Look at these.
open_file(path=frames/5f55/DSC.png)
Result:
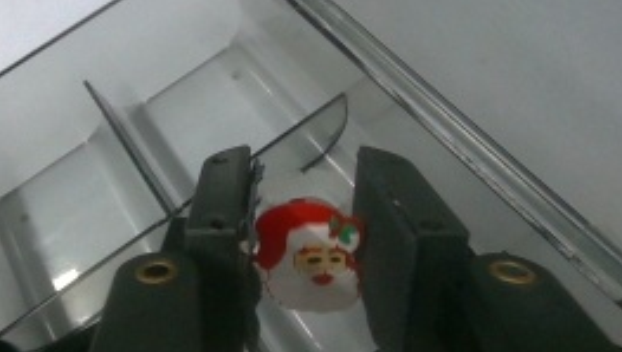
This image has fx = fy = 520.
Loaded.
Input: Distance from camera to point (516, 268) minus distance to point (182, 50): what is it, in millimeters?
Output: -103
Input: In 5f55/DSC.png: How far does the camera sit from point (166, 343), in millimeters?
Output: 54
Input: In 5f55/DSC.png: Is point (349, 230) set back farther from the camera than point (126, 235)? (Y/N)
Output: N.
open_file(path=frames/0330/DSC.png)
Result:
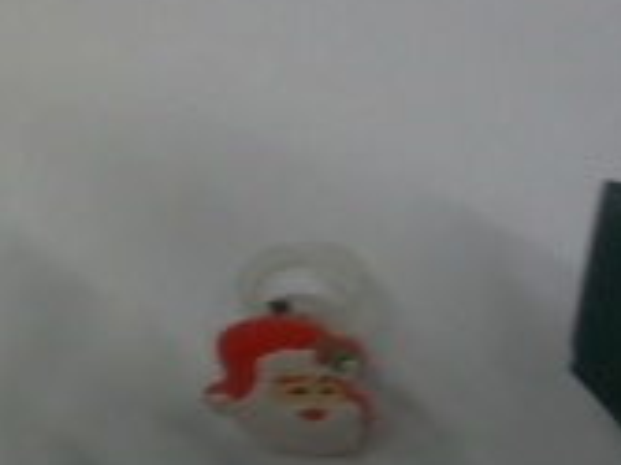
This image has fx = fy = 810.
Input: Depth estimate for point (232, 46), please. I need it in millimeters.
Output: 163
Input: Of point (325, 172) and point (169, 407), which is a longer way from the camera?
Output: point (325, 172)
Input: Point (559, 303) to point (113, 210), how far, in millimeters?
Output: 76
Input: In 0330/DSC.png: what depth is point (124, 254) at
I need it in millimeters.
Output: 137
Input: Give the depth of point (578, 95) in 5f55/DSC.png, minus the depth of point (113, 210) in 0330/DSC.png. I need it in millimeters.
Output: 25
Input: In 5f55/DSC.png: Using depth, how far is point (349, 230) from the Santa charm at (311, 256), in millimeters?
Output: 8
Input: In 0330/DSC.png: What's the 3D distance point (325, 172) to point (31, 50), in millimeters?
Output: 66
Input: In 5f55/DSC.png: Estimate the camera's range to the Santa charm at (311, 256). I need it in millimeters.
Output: 87
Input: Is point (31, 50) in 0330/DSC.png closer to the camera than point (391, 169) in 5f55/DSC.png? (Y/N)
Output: N.
